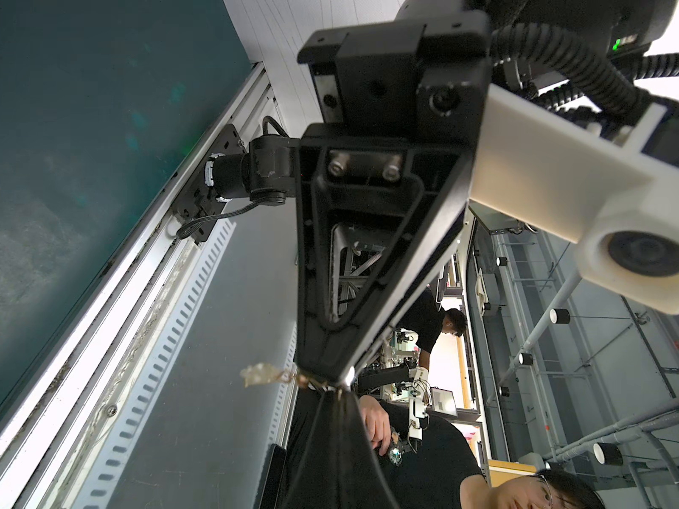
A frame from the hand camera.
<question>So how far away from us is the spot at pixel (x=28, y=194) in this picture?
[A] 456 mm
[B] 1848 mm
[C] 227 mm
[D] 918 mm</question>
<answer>C</answer>
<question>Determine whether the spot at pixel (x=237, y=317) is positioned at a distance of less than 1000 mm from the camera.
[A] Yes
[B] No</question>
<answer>A</answer>
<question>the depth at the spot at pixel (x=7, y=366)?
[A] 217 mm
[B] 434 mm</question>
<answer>A</answer>
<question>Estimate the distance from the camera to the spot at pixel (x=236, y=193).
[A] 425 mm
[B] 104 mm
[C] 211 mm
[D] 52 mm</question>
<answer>A</answer>
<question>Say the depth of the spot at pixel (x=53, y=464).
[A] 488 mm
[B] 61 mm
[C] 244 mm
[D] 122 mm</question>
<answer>C</answer>
